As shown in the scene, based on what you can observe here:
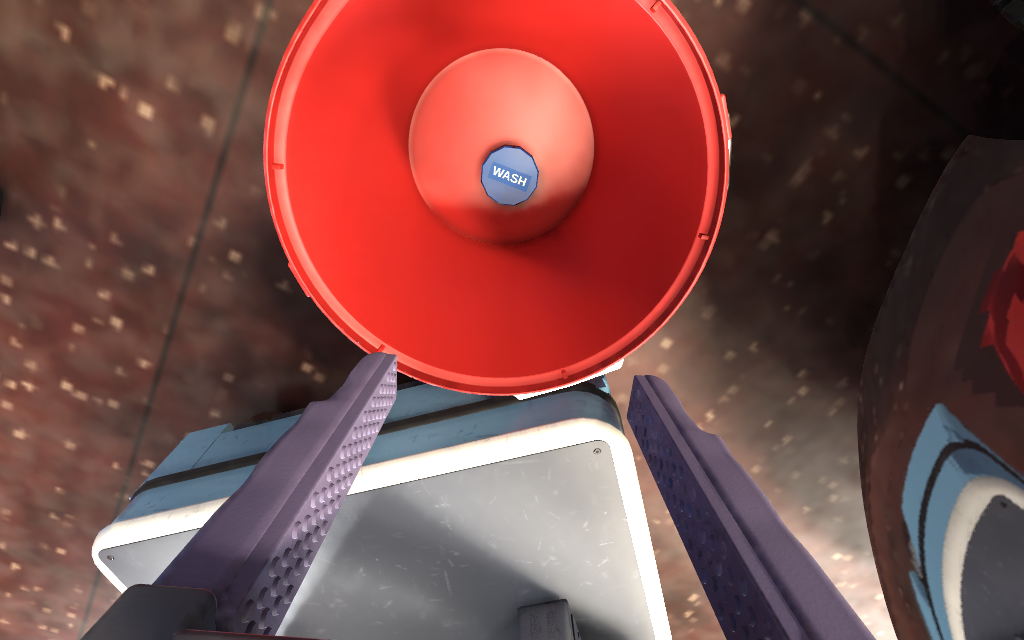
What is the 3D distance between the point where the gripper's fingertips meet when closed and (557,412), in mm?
292

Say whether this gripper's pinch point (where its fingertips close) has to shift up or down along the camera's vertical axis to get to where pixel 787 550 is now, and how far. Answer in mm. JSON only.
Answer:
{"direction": "down", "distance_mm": 20}

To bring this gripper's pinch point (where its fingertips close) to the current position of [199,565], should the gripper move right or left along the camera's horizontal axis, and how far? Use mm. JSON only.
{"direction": "left", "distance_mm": 49}

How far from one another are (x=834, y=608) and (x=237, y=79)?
61.1cm

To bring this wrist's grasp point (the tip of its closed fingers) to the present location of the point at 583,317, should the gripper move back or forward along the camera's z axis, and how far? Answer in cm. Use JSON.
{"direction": "forward", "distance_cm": 22.9}

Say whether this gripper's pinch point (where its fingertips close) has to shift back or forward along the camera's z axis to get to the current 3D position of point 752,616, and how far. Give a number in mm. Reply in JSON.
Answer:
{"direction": "back", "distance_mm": 85}

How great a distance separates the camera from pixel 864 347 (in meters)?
0.641

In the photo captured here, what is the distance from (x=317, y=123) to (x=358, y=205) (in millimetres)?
89

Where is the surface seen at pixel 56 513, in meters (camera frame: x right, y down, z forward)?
(-0.714, 0.303, 0.754)

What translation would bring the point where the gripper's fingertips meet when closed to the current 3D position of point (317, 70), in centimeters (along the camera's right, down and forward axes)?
(-11.5, -17.0, 11.7)

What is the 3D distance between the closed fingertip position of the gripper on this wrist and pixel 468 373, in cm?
19.8

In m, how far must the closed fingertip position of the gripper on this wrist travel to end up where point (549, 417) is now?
0.289

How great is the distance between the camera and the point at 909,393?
12.01 inches

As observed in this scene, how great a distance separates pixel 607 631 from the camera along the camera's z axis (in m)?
0.542

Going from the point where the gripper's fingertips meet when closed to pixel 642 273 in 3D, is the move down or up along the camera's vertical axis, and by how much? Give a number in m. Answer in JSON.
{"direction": "up", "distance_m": 0.059}

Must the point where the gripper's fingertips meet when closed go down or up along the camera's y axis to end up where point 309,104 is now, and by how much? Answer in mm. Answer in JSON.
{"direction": "up", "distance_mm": 156}

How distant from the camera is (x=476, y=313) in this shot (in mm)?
434

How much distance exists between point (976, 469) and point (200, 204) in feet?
2.299

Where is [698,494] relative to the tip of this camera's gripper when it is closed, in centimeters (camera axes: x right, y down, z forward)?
(4.1, 1.6, -6.0)

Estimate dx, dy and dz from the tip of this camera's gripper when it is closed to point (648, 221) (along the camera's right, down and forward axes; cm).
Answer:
(10.8, -10.2, 21.7)
